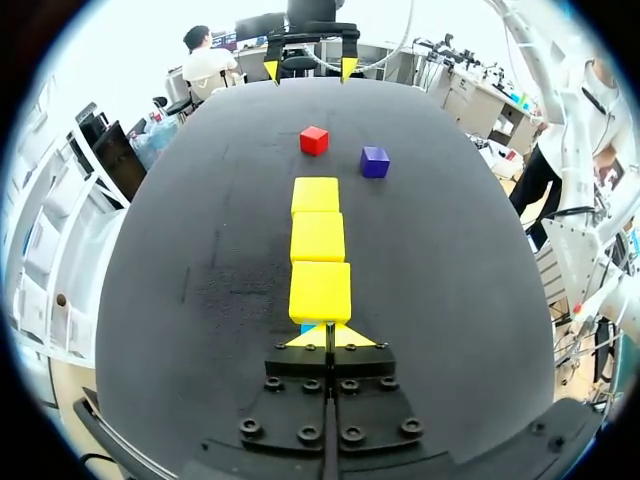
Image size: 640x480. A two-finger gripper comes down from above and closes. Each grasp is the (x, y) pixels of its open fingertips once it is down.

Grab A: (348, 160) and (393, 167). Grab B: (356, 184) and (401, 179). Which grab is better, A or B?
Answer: A

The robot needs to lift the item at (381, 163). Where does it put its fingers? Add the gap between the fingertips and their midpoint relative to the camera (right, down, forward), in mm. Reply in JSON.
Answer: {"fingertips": [[349, 168], [392, 165]], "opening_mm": 65, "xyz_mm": [58, -108, 273]}

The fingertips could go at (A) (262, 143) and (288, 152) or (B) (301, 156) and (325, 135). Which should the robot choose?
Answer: B

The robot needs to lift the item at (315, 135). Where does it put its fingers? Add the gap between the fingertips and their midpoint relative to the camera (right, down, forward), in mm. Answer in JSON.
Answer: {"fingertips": [[301, 154], [332, 142]], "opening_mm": 54, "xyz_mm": [-18, -144, 289]}

